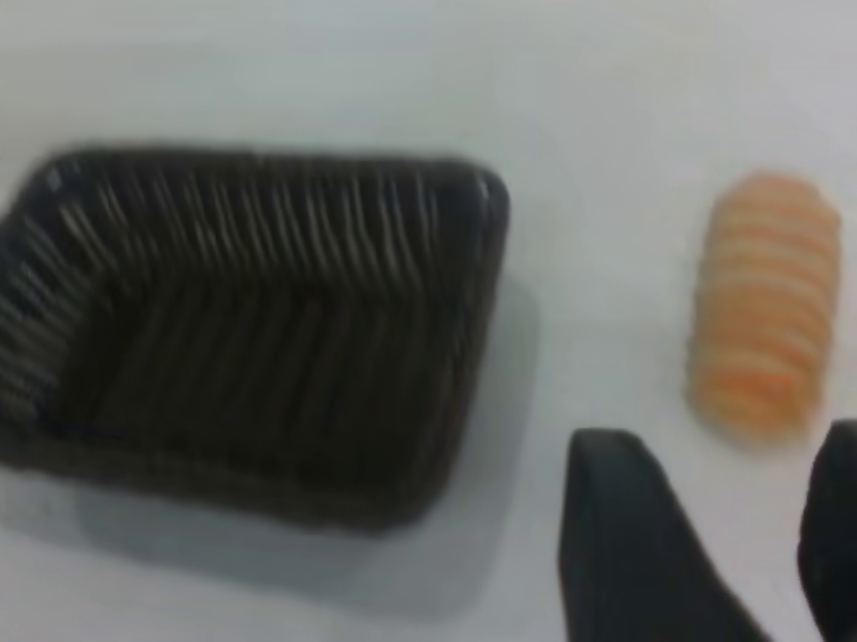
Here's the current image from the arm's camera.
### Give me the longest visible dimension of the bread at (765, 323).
14.3 centimeters.

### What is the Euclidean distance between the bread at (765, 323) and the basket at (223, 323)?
29.8 centimeters.

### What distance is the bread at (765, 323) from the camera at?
47.4 centimeters.

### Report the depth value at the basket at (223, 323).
61.3 centimeters.

